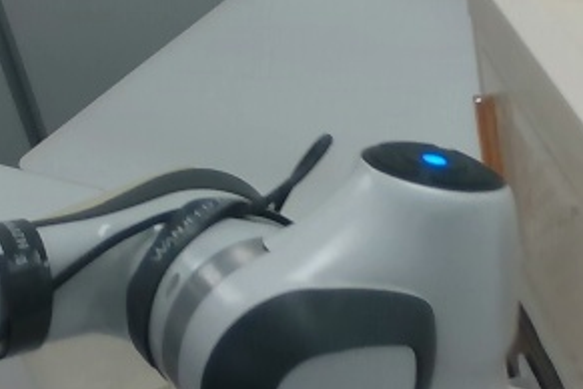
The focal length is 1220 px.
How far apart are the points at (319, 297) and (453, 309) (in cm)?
7.1
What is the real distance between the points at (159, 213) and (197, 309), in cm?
8.1
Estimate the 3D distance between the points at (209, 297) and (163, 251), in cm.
5.3
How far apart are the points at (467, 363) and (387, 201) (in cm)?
9.0
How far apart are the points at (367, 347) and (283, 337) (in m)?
0.038
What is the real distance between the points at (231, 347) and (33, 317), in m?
0.121
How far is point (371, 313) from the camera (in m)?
0.531
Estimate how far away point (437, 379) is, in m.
0.571
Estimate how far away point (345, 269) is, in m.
0.536
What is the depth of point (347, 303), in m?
0.530
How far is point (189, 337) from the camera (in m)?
0.541
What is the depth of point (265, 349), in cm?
51.7
